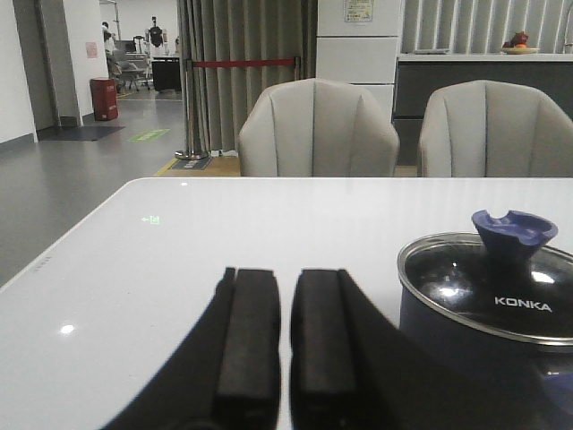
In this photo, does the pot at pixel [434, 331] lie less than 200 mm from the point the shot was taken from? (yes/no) No.
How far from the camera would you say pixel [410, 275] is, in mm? That's 360 mm.
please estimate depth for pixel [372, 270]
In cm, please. Depth: 54.8 cm.
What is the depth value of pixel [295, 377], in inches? 3.3 in, roughly.
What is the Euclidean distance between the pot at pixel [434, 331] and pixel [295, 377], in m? Just about 0.269 m.
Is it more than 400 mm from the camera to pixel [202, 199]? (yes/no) Yes.
